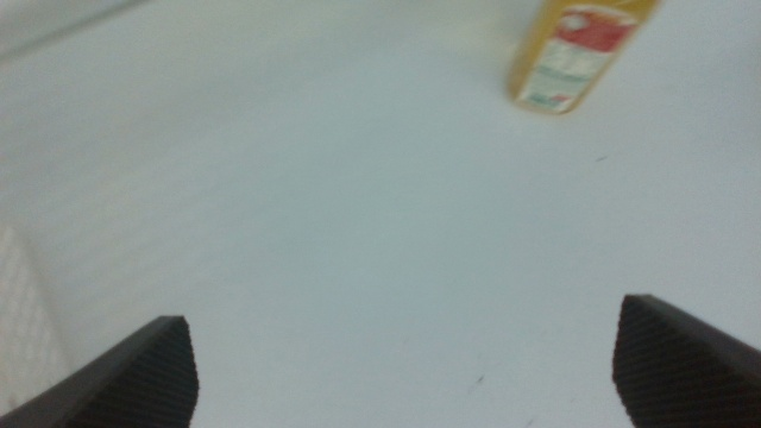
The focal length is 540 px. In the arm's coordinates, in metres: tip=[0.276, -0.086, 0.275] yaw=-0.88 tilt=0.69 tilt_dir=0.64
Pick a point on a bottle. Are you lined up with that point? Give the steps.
Bottle: at (583, 30)
Going straight down, the gripper lands at: (379, 374)
Error right in the image ≈ 0.132 m
Error up in the image ≈ 0.197 m
Image right, in the arm's axes = (cos(yaw), sin(yaw)) = (cos(-0.88), sin(-0.88)) = (0.637, -0.771)
Image up, in the arm's axes = (-sin(yaw), cos(yaw)) = (0.771, 0.637)
Move = error right · image right + error up · image up = 0.132 · (0.637, -0.771) + 0.197 · (0.771, 0.637) = (0.236, 0.024) m
Goal = tip + move = (0.276, -0.086) + (0.236, 0.024) = (0.512, -0.062) m
Length of the move = √(0.236² + 0.024²) = 0.237 m
Lined up (within 0.02 m)? 0.237 ≥ 0.02, so no
